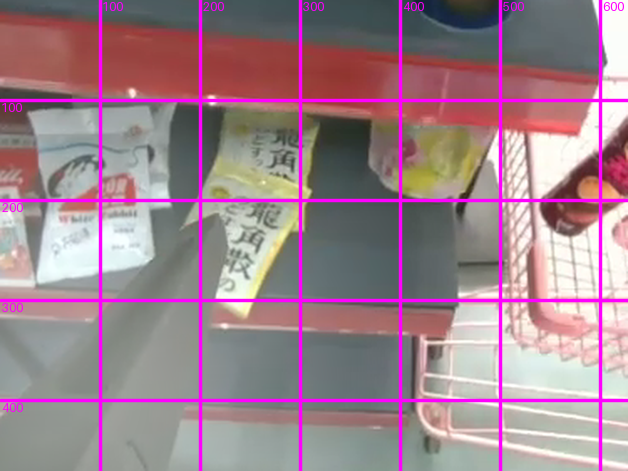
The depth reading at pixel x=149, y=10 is 32 cm.
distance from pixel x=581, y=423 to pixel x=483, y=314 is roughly 31 cm
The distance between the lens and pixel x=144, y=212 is 71 cm.
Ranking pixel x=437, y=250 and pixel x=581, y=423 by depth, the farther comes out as pixel x=581, y=423.
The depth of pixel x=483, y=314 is 121 cm.
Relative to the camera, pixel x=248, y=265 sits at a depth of 68 cm.
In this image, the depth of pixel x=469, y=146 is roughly 69 cm.
